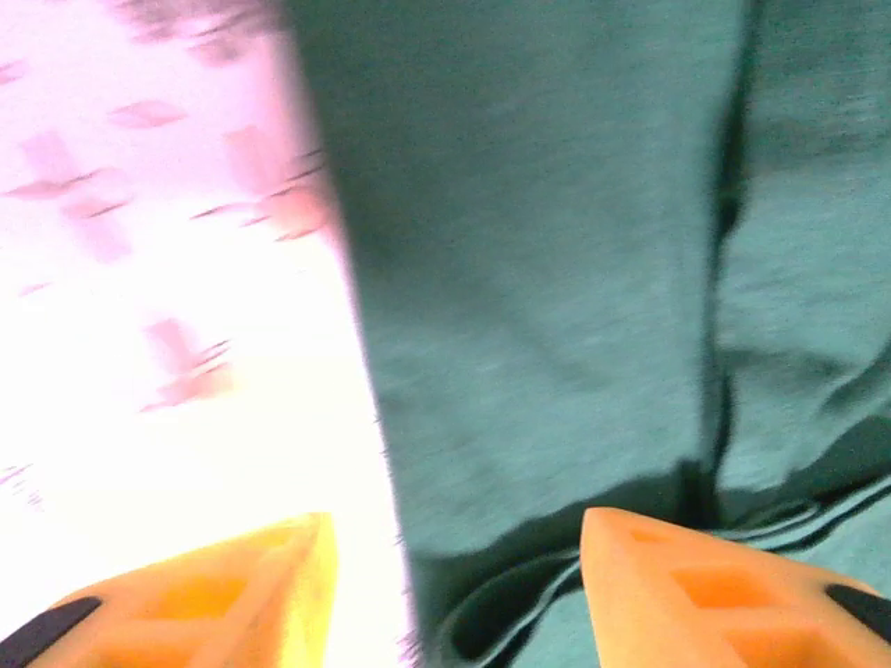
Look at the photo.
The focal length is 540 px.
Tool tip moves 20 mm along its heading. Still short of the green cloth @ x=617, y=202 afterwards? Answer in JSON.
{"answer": true}
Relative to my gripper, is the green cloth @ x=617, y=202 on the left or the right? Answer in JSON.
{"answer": "right"}
